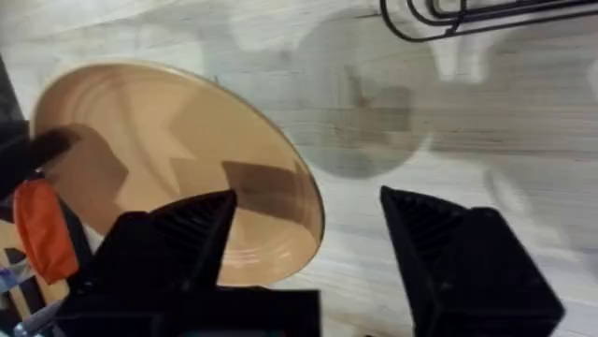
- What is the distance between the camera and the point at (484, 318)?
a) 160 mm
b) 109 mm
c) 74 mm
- b
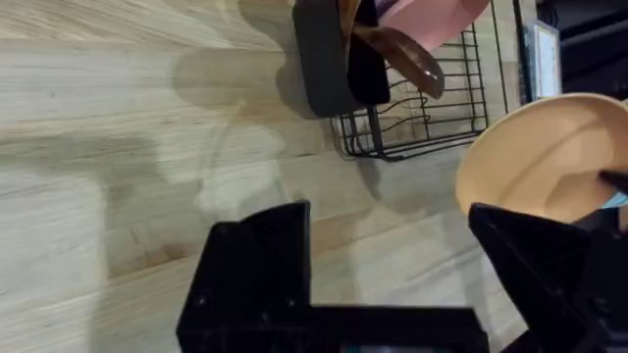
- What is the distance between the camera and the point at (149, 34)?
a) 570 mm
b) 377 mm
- b
